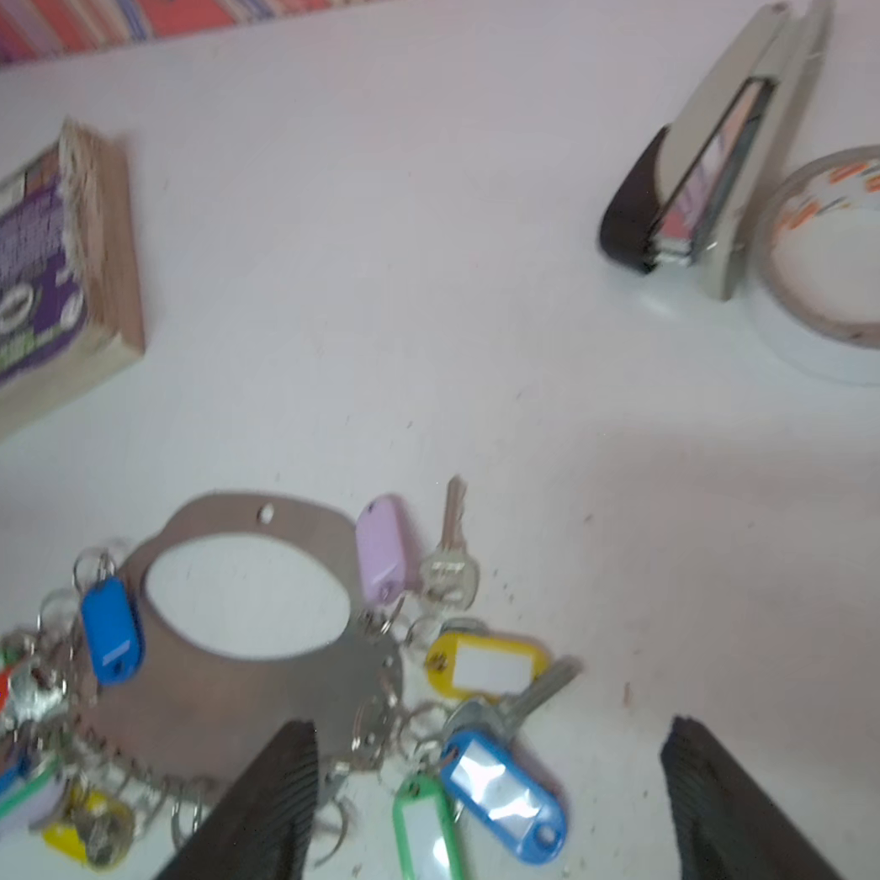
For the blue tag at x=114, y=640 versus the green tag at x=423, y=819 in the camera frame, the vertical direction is up.
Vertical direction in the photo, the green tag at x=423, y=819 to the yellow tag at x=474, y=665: up.
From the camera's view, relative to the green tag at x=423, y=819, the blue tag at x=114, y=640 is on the left.
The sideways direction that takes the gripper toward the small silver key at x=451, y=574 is left.
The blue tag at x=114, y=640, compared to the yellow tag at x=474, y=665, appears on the left side in the image.
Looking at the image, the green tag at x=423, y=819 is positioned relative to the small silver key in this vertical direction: down.
